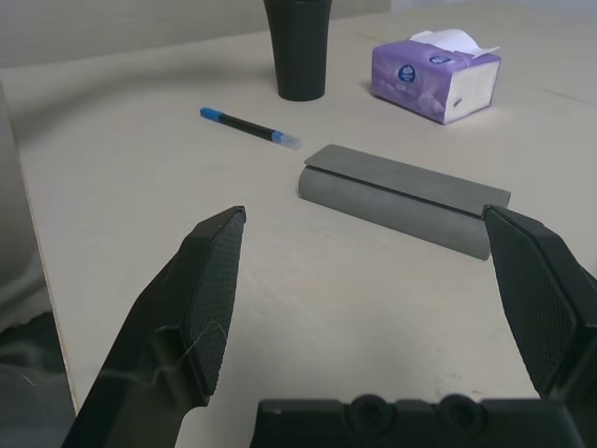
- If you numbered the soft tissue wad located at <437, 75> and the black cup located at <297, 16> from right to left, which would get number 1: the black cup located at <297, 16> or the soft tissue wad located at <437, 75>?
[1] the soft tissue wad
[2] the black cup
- 1
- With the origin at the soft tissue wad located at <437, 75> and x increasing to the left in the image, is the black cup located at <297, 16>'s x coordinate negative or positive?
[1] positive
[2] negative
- 1
